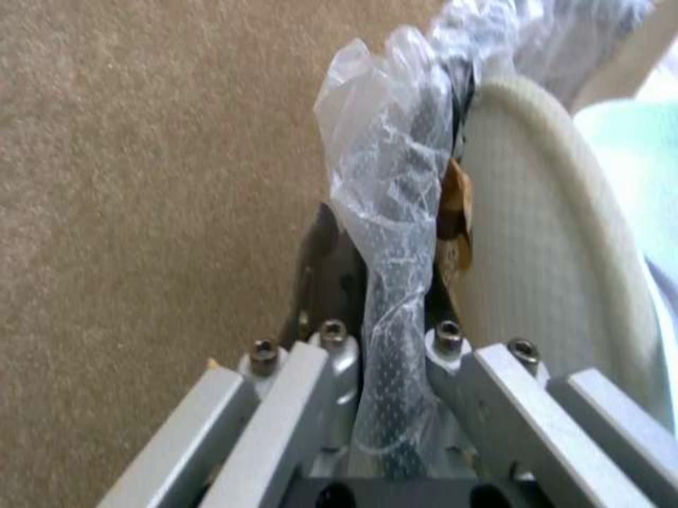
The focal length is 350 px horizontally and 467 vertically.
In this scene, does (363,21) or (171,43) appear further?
(363,21)

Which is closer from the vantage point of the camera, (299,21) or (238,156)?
(238,156)

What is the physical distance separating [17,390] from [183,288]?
0.398 feet

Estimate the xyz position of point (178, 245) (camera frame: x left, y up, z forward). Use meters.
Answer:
(0.144, 0.008, 0.309)

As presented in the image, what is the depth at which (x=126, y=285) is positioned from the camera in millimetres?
285

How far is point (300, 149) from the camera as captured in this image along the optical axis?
1.274 feet

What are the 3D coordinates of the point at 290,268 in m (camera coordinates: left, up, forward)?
(0.048, -0.009, 0.346)

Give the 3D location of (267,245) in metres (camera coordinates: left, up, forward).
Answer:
(0.071, 0.008, 0.344)

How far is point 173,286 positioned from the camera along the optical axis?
29.9 cm

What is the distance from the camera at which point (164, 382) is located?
0.915 feet

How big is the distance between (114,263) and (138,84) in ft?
0.449

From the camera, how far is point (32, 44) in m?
0.298

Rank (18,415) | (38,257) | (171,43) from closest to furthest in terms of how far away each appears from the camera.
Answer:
(18,415)
(38,257)
(171,43)

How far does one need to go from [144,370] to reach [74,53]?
0.227 metres

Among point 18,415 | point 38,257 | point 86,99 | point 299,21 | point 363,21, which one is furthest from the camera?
point 363,21

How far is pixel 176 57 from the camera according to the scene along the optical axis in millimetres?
352

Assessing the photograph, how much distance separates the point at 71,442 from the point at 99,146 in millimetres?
183

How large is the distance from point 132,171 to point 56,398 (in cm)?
14.9

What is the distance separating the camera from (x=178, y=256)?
30.7 cm

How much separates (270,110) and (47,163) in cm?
20.5

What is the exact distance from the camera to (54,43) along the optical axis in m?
0.305

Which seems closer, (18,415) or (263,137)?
(18,415)

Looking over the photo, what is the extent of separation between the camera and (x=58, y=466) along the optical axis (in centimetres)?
24.0
